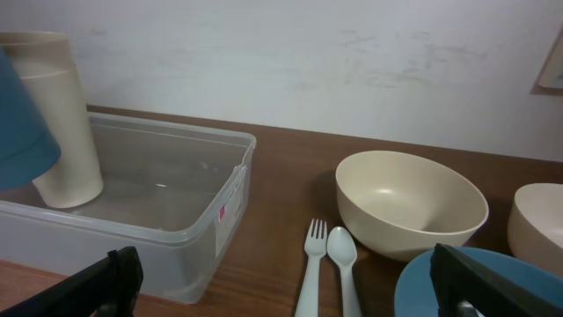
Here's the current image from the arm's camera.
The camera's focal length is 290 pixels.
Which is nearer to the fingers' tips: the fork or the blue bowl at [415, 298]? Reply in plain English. Of the fork and the blue bowl at [415, 298], the manipulator's fingertips sit nearer to the blue bowl.
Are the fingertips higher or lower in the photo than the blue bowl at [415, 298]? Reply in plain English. The fingertips are higher in the photo.
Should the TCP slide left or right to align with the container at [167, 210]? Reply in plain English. To reach the container at [167, 210], the hand has to go left.
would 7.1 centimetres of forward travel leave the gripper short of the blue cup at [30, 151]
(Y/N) Y
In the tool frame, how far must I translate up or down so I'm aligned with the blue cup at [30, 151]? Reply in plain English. The gripper's vertical error to the blue cup at [30, 151], expressed in its own frame, is 3.2 centimetres down.
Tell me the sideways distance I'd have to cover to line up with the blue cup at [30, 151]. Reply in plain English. Relative to the jaws, the side-to-side position of the blue cup at [30, 151] is 23.1 centimetres to the left.
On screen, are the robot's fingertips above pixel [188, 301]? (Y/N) Y.
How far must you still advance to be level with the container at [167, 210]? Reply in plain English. In the pointing direction, the distance still to close between the jaws and the container at [167, 210] is 24.0 centimetres.
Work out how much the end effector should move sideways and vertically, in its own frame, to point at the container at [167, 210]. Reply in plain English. The in-plane displacement from the gripper axis to the container at [167, 210] amounts to 14.9 centimetres to the left and 14.8 centimetres down.
